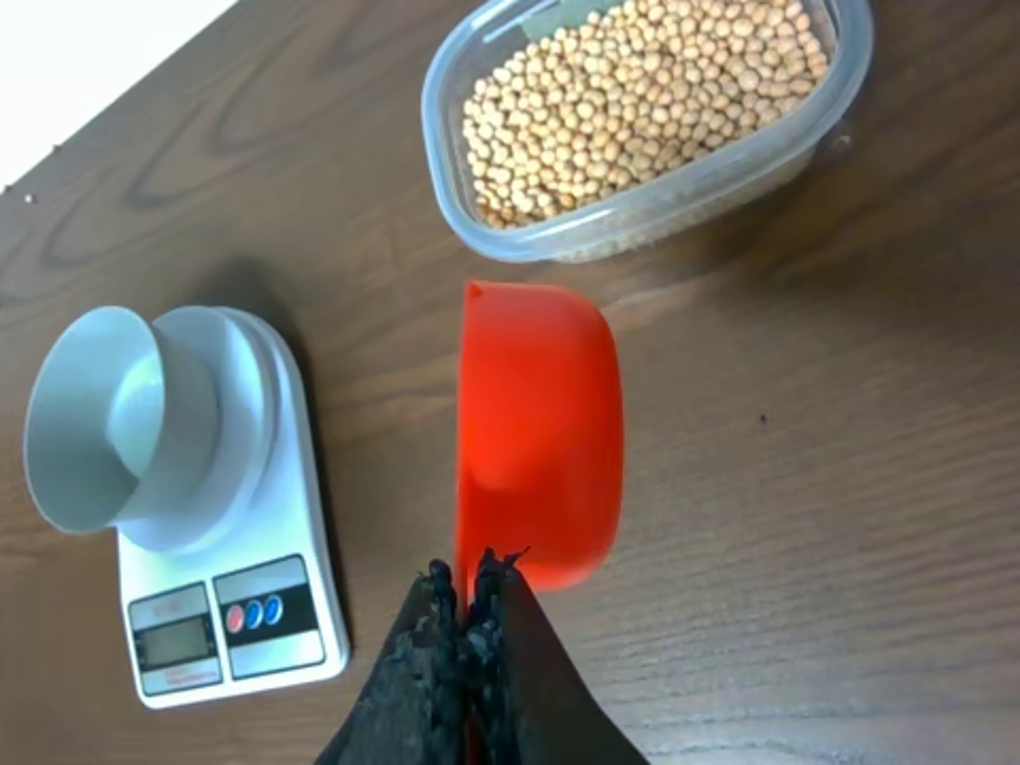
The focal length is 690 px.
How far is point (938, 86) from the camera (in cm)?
26.2
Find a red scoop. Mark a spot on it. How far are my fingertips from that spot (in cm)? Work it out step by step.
Where the fingertips would meet: pixel (447, 632), depth ≈ 9.5 cm
Red scoop: pixel (540, 428), depth ≈ 11.2 cm
Forward = object depth - fingertip depth = 11.2 - 9.5 = 1.7 cm
Right of the fingertips ≈ 1.5 cm
Down from the fingertips ≈ -2.7 cm
Total distance = sqrt(forward^2 + right^2 + down^2) = sqrt(1.7^2 + 1.5^2 + (-2.7)^2) = 3.5 cm
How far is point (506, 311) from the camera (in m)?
0.123
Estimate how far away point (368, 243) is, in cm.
39.4
